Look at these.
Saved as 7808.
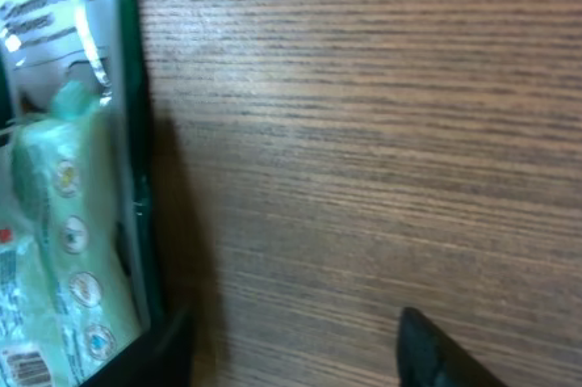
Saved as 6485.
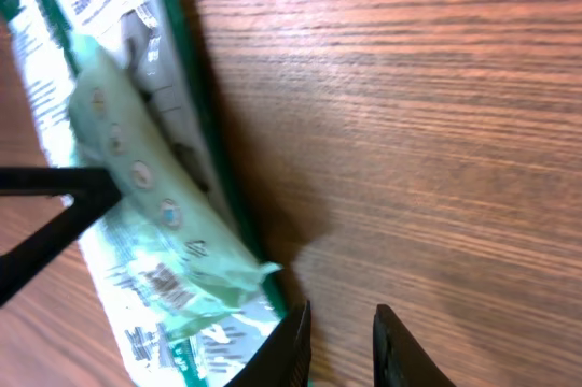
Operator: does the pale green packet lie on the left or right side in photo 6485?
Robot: left
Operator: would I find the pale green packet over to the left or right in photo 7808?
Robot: left
